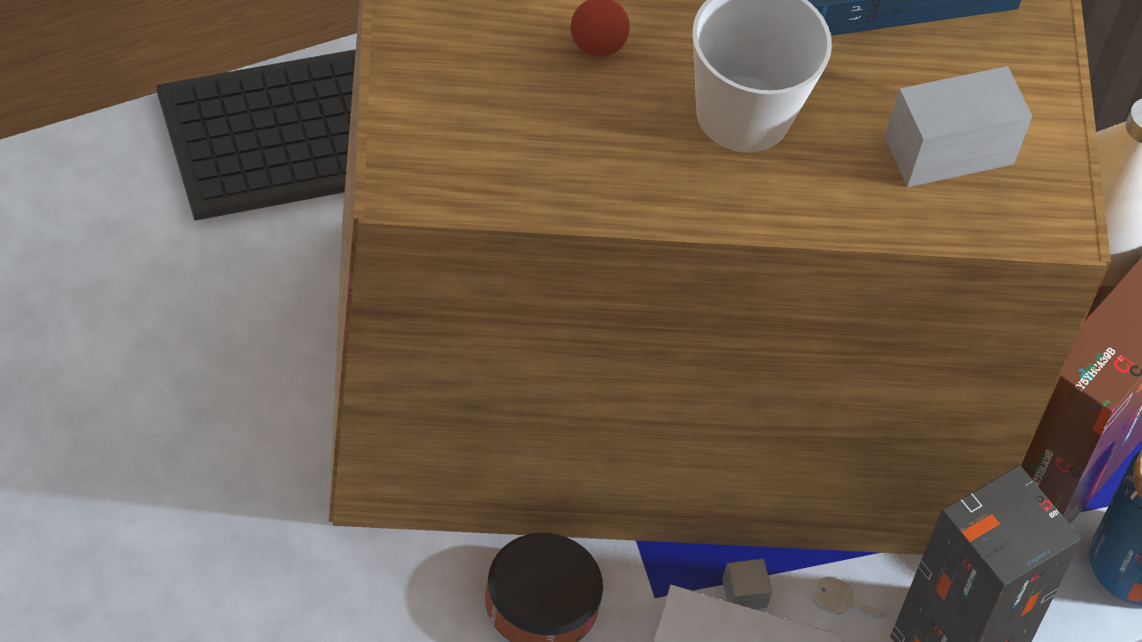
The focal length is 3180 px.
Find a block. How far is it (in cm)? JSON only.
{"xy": [748, 583], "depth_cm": 235.5}
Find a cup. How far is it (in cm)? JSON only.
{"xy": [756, 68], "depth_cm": 213.1}
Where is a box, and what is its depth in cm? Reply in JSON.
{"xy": [989, 566], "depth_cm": 219.4}
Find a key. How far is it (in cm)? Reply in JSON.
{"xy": [840, 598], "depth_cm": 238.5}
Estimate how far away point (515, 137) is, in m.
2.095
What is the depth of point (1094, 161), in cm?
213.4
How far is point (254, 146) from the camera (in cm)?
253.8
